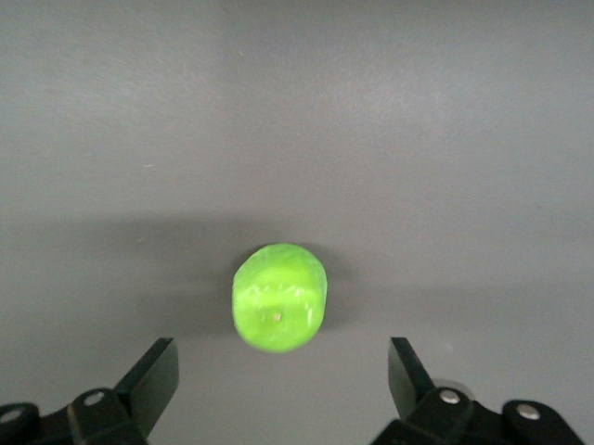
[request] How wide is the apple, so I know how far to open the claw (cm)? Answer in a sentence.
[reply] My estimate is 6.4 centimetres.
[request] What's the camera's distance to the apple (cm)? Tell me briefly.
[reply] 23.4 centimetres.
